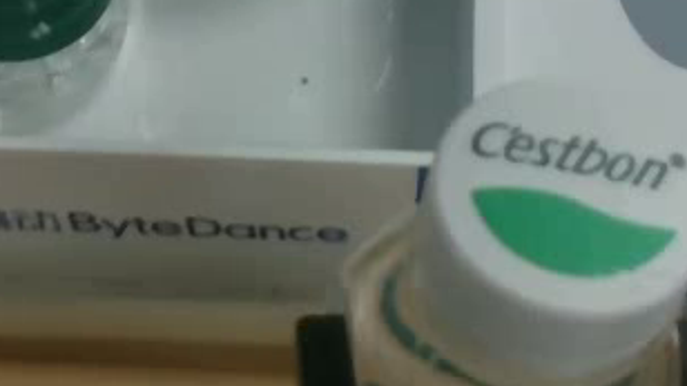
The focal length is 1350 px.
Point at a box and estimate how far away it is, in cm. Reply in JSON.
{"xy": [304, 54], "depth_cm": 42.6}
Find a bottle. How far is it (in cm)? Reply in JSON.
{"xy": [518, 311], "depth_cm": 14.2}
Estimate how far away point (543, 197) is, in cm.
14.7
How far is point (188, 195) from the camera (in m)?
0.342
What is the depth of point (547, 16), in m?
0.342
